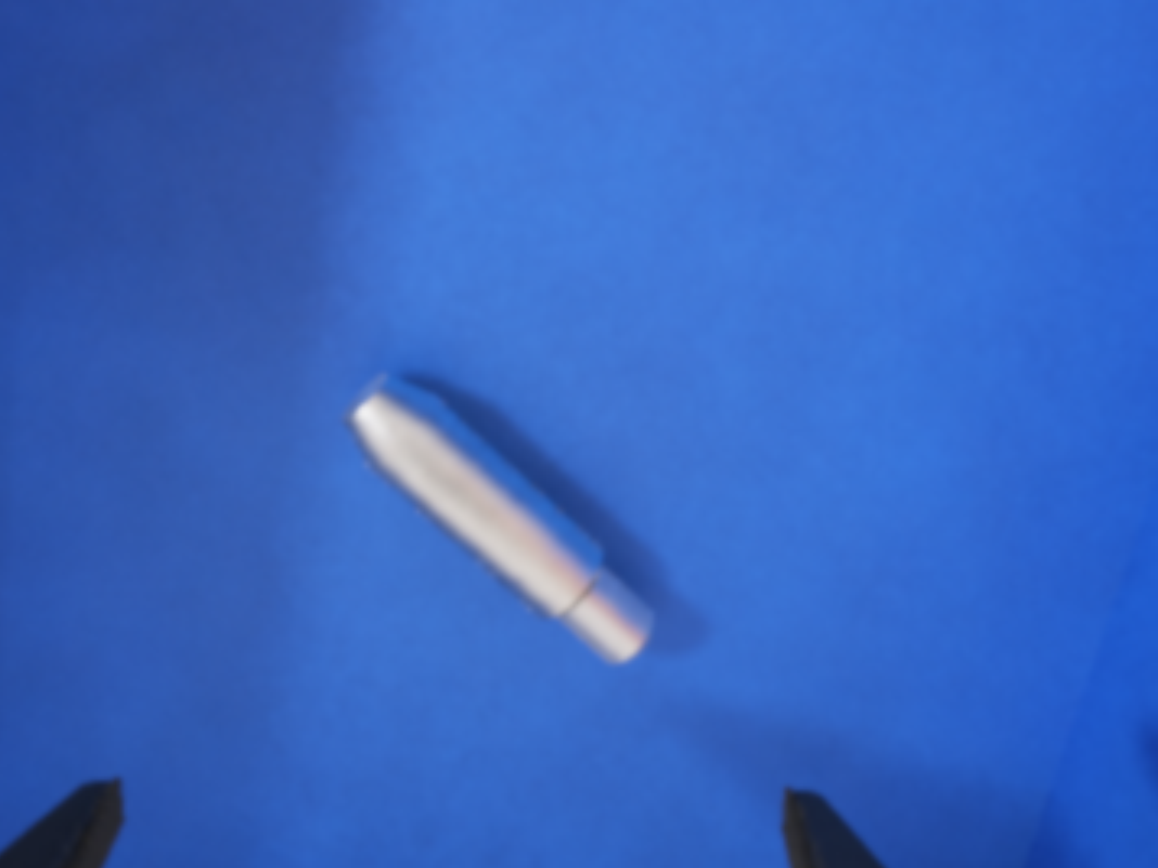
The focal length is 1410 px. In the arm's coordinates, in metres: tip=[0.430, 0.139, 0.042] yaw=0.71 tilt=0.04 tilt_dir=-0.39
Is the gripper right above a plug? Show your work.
Plug: at (496, 515)
Where the gripper would land: (475, 541)
Gap right in the image: about 0.003 m
Gap up in the image: about 0.004 m
Image right, in the arm's axes = (cos(yaw), sin(yaw)) = (cos(0.71), sin(0.71)) = (0.758, 0.652)
Image up, in the arm's axes = (-sin(yaw), cos(yaw)) = (-0.652, 0.758)
Move = gap right * image right + gap up * image up = 0.003 * (0.758, 0.652) + 0.004 * (-0.652, 0.758) = (0.000, 0.005) m
New position = tip + move = (0.430, 0.139) + (0.000, 0.005) = (0.430, 0.144) m
Length of the move = sqrt(0.000^2 + 0.005^2) = 0.005 m
Lined up (within 0.02 m)? 0.005 < 0.02, so yes
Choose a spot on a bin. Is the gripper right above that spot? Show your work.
Bin: at (583, 144)
Where the gripper would land: (475, 541)
Gap right in the image: about 0.014 m
Gap up in the image: about 0.052 m
Image right, in the arm's axes = (cos(yaw), sin(yaw)) = (cos(0.71), sin(0.71)) = (0.758, 0.652)
Image up, in the arm's axes = (-sin(yaw), cos(yaw)) = (-0.652, 0.758)
Move = gap right * image right + gap up * image up = 0.014 * (0.758, 0.652) + 0.052 * (-0.652, 0.758) = (-0.023, 0.049) m
New position = tip + move = (0.430, 0.139) + (-0.023, 0.049) = (0.407, 0.188) m
Length of the move = sqrt((-0.023)^2 + 0.049^2) = 0.054 m
Lined up (within 0.02 m)? 0.054 >= 0.02, so no
